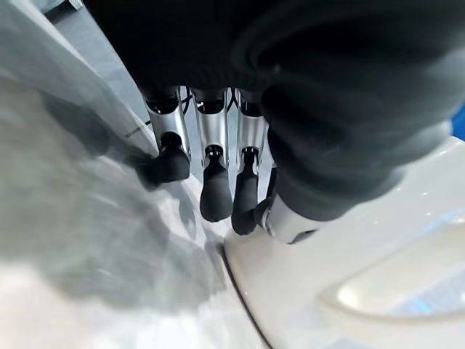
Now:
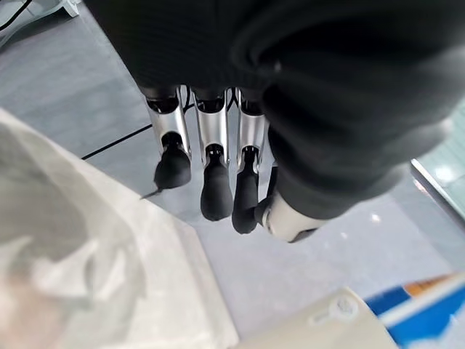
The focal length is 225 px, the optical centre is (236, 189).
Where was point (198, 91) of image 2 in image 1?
on the gripper
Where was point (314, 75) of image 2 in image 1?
on the gripper
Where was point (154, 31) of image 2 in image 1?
on the gripper
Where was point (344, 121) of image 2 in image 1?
on the gripper
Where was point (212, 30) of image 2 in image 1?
on the gripper
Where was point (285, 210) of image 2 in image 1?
on the gripper
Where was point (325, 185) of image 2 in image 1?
on the gripper
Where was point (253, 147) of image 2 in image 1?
on the gripper
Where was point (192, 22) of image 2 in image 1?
on the gripper
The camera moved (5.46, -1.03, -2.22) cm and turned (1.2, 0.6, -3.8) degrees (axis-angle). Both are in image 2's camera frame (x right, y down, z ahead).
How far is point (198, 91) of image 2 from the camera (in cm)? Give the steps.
Same point in image 1: it moves with the camera, so can't triangulate
Estimated depth ≈ 11.1 cm
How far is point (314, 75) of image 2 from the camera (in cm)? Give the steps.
Same point in image 1: it moves with the camera, so can't triangulate
Estimated depth ≈ 4.7 cm
